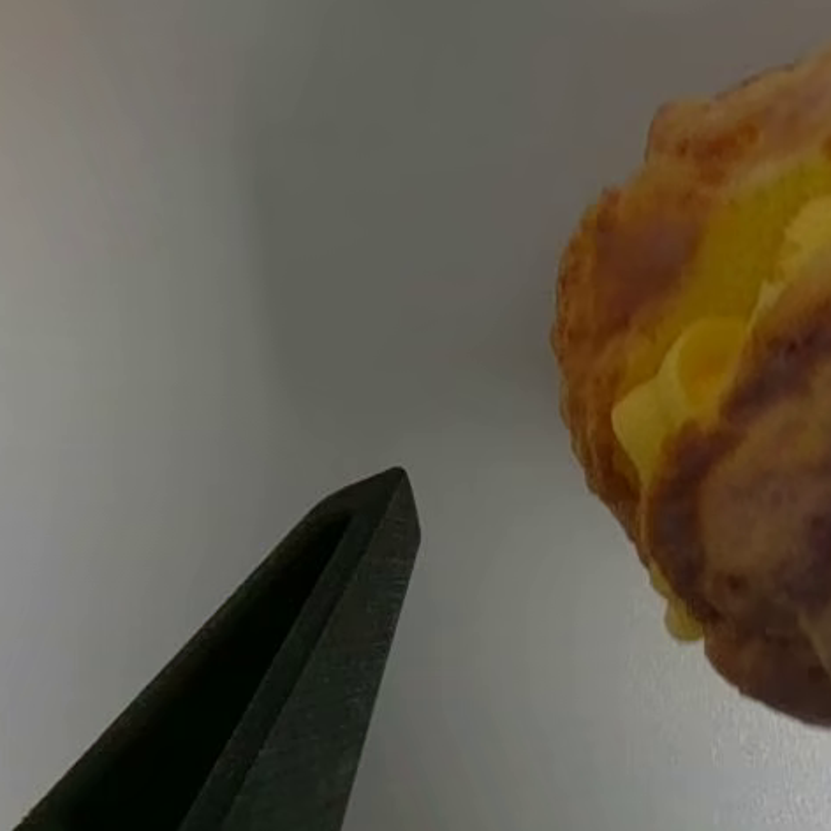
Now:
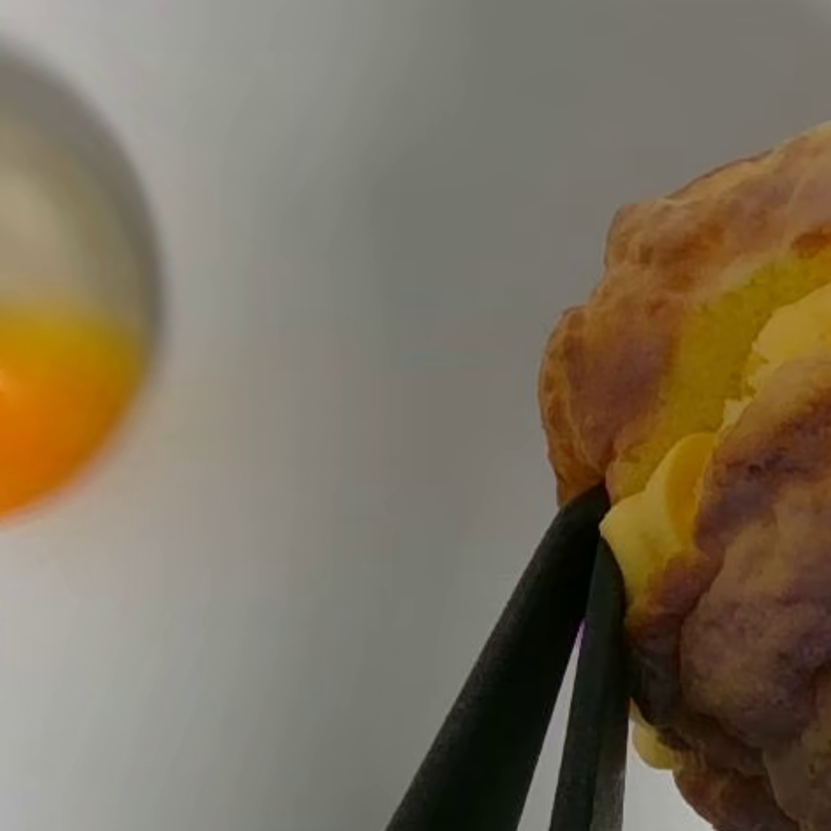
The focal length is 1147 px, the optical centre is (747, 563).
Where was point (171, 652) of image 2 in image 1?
[31, 331]
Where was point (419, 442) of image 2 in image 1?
[333, 16]
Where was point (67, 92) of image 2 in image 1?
out of view
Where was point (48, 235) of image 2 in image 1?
out of view
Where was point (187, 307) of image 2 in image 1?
out of view
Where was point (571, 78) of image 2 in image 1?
out of view
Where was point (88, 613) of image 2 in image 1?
out of view
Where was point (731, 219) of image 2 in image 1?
moved
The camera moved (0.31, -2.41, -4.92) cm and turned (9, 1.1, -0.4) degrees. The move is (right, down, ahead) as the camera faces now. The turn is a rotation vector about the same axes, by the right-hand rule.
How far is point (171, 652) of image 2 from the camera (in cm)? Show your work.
Match in image 1: (31, 331)
Lens distortion: small
With the camera's turn undone = (31, 331) rotated by (-9, -1.1, 0.4) degrees = (15, 508)
Disparity in x = 15 − 171 = -156 px
Pixels from centre = 15 − 747 = -732 px
Depth = (focal length × move right − pixels from centre × move ahead) ÷ disparity = (1147 × 0.31 − (-732) × (-4.92)) ÷ (-156) = (355.57 − 3601.44) ÷ (-156) = -3245.87 ÷ (-156) = 20.8 cm
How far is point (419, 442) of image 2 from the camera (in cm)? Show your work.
Match in image 1: (333, 16)
Lens distortion: small
With the camera's turn undone = (333, 16) rotated by (-9, -1.1, 0.4) degrees = (336, 218)
Disparity in y = 218 − 442 = -224 px
Pixels from centre = 218 − 563 = -345 px
Depth = (focal length × move down − pixels from centre × move ahead) ÷ disparity = (1147 × (-2.41) − (-345) × (-4.92)) ÷ (-224) = (-2764.27 − 1697.4) ÷ (-224) = -4461.67 ÷ (-224) = 19.9 cm
